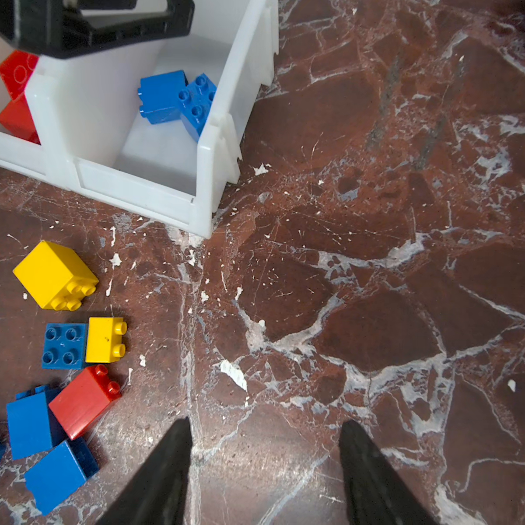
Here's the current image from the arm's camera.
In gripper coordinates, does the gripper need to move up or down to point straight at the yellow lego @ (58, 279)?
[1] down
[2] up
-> 1
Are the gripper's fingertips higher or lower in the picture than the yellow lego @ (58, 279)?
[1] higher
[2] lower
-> 2
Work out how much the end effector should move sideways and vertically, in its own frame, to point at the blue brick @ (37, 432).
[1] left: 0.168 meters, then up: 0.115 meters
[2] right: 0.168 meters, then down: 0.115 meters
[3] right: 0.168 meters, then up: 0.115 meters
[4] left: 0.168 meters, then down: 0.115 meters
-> 4
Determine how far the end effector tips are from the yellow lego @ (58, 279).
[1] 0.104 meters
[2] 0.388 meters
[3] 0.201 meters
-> 3
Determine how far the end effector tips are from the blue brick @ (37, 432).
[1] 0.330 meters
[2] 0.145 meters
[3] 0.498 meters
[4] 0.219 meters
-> 4
